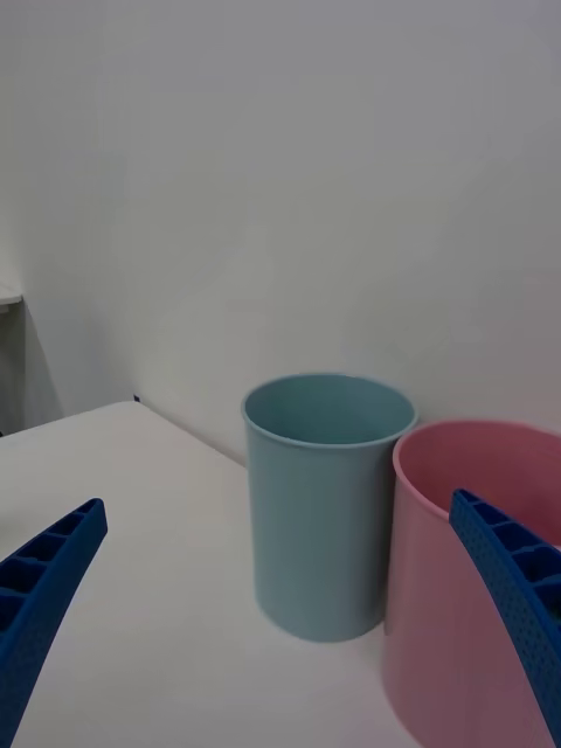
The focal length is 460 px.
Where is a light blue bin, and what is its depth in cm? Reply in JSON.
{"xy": [316, 514], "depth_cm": 38.4}
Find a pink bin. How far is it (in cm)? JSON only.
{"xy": [427, 584], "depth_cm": 31.1}
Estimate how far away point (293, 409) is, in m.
0.50
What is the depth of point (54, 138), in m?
0.96
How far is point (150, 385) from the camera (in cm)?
93.0
